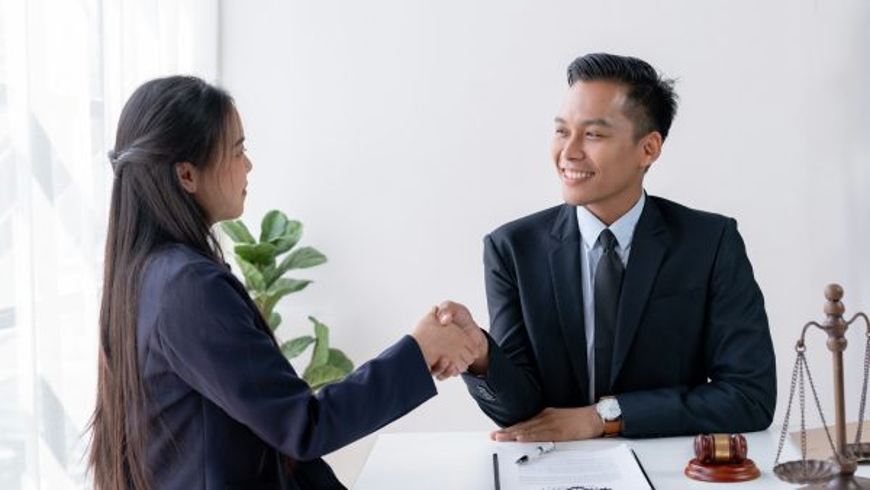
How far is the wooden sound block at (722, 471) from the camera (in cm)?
164.1
